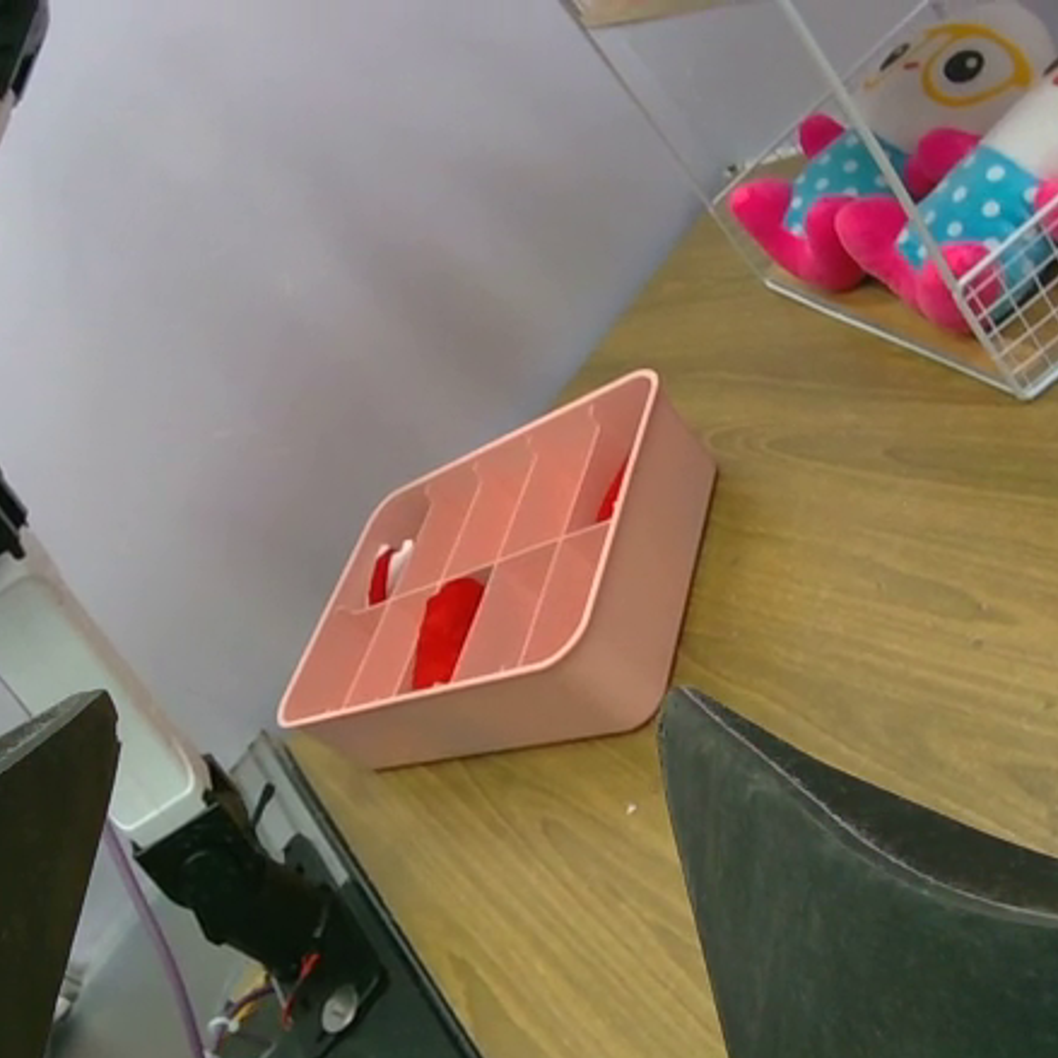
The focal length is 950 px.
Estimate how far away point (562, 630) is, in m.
0.56
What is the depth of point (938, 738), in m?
0.41
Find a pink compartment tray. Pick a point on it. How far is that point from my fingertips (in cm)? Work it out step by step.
Where the fingertips would meet: at (384, 708), depth ≈ 14.9 cm
Pink compartment tray: at (538, 663), depth ≈ 50.6 cm
Forward = object depth - fingertip depth = 50.6 - 14.9 = 35.7 cm
Right of the fingertips ≈ 6.8 cm
Down from the fingertips ≈ 2.3 cm
Total distance = √(forward² + right² + down²) = √(35.7² + 6.8² + 2.3²) = 36.4 cm
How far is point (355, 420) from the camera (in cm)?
88.6
